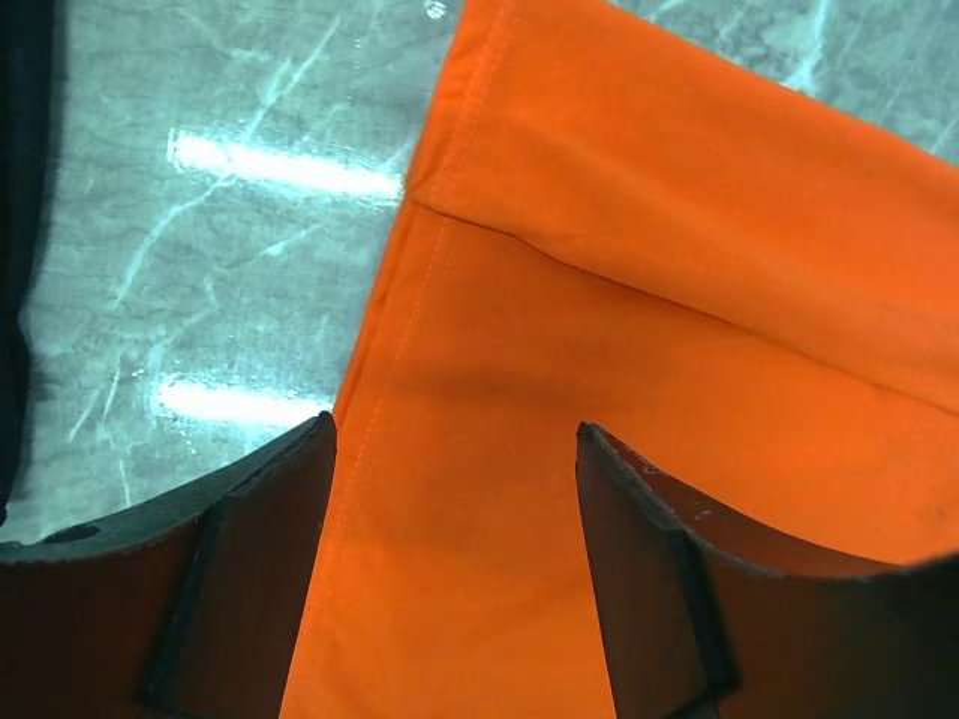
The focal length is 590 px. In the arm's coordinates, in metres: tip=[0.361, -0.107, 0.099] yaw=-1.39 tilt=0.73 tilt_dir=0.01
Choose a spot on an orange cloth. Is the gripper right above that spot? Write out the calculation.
Orange cloth: pixel (654, 246)
Going straight down, the gripper lands at: (431, 373)
Gap right in the image ≈ 0.086 m
Gap up in the image ≈ 0.050 m
Image right, in the arm's axes = (cos(yaw), sin(yaw)) = (cos(-1.39), sin(-1.39)) = (0.180, -0.984)
Image up, in the arm's axes = (-sin(yaw), cos(yaw)) = (0.984, 0.180)
Move = gap right · image right + gap up · image up = 0.086 · (0.180, -0.984) + 0.050 · (0.984, 0.180) = (0.065, -0.076) m
New position = tip + move = (0.361, -0.107) + (0.065, -0.076) = (0.426, -0.183) m
Length of the move = √(0.065² + (-0.076)²) = 0.100 m
Lined up (within 0.02 m)? 0.100 ≥ 0.02, so no
